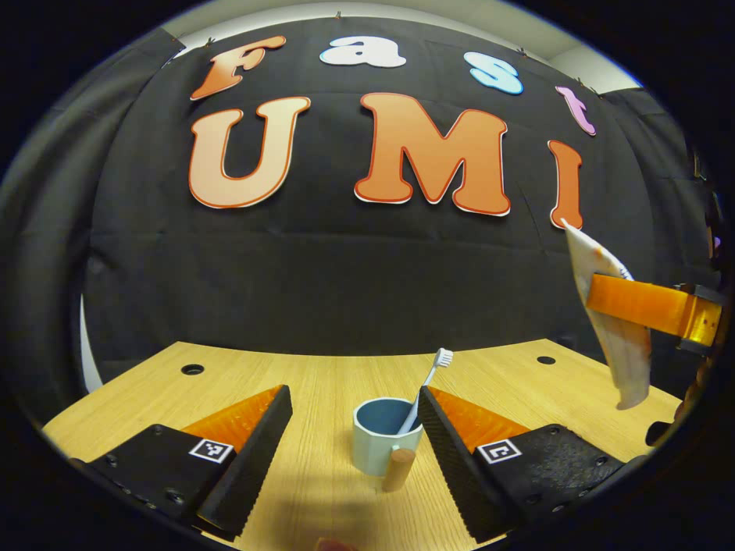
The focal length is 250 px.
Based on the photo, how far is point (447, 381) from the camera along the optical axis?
1.585 ft

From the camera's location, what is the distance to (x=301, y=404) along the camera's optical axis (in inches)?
14.99

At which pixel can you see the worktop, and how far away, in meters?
[326, 384], 0.464 meters

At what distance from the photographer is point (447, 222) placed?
56.5 centimetres

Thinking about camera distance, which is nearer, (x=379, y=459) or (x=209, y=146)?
(x=379, y=459)

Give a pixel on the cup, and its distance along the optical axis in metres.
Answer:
(386, 435), 0.202 metres

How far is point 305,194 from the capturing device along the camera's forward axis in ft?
1.701

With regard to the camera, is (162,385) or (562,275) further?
(562,275)

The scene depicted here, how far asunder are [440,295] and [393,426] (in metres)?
0.396

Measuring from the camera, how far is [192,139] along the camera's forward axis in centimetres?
45.0

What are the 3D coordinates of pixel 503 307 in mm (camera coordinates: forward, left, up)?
(634, -390, -100)

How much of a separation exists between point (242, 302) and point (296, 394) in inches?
11.42

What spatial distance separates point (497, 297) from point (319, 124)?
686 mm

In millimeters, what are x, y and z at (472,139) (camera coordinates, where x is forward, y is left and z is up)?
(518, -279, 402)

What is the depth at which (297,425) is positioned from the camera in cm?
31.5

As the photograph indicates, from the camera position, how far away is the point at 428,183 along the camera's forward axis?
532mm

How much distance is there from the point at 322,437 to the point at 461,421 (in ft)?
0.977

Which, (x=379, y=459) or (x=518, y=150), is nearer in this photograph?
(x=379, y=459)

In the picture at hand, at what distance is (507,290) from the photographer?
624 millimetres

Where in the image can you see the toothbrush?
[445,358]
